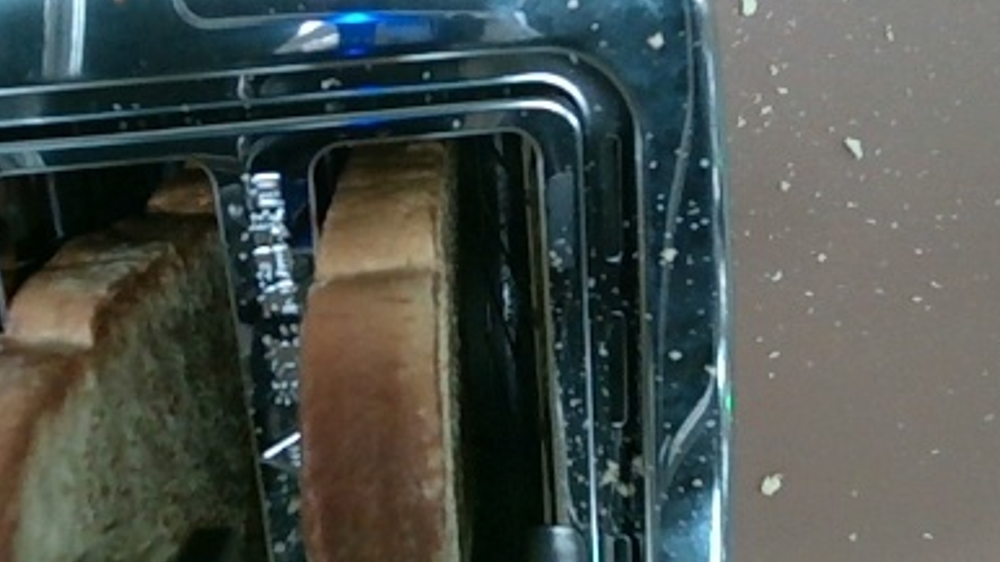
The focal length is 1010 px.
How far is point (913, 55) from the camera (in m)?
0.345
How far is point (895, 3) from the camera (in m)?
0.340
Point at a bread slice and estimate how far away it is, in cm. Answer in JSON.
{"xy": [376, 332], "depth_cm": 13.0}
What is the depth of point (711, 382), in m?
0.172
